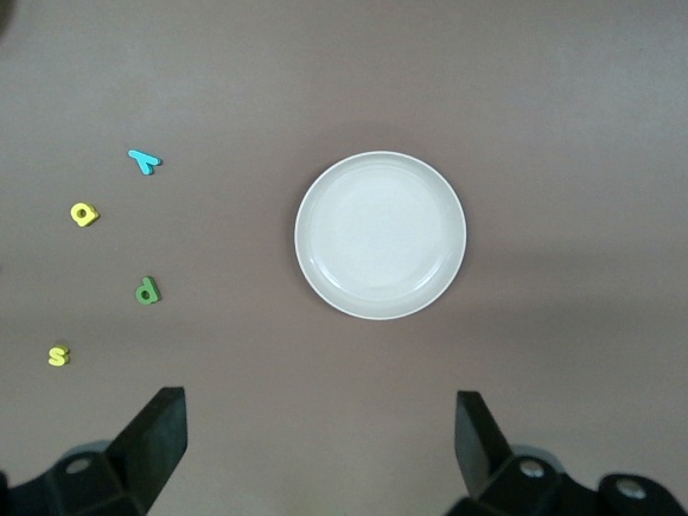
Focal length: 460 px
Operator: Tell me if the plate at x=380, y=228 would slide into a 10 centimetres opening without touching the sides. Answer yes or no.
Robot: No
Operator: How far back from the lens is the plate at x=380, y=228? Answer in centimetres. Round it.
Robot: Around 55 centimetres
